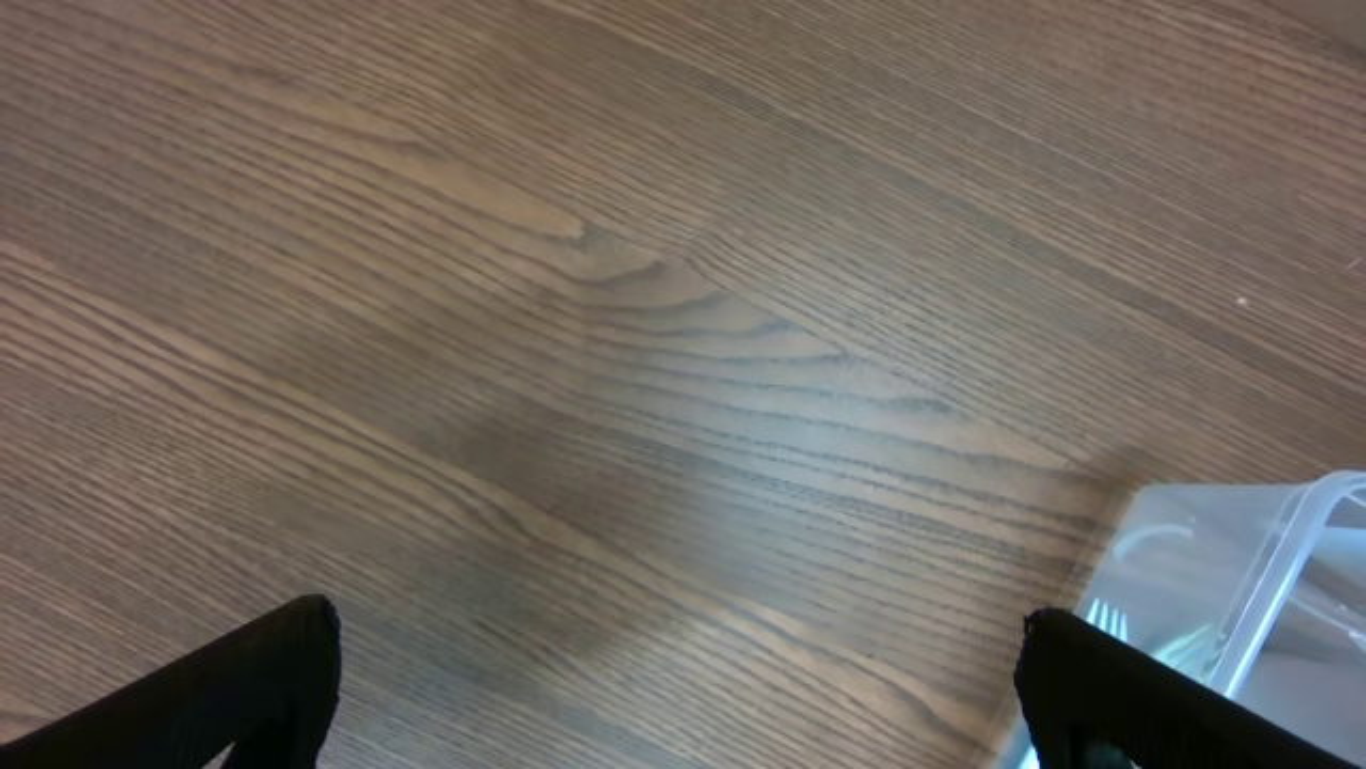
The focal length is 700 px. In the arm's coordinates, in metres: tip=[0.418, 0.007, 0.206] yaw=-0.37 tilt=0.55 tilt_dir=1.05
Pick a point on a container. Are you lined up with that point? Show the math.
Container: at (1245, 620)
Going straight down, the gripper lands at: (640, 503)
Error right in the image ≈ 0.193 m
Error up in the image ≈ -0.030 m
Image right, in the arm's axes = (cos(yaw), sin(yaw)) = (cos(-0.37), sin(-0.37)) = (0.932, -0.362)
Image up, in the arm's axes = (-sin(yaw), cos(yaw)) = (0.362, 0.932)
Move = error right · image right + error up · image up = 0.193 · (0.932, -0.362) + (-0.030) · (0.362, 0.932) = (0.169, -0.098) m
Goal = tip + move = (0.418, 0.007) + (0.169, -0.098) = (0.587, -0.091) m
Distance to move = √(0.169² + (-0.098)²) = 0.195 m
Lined up (within 0.02 m)? 0.195 ≥ 0.02, so no
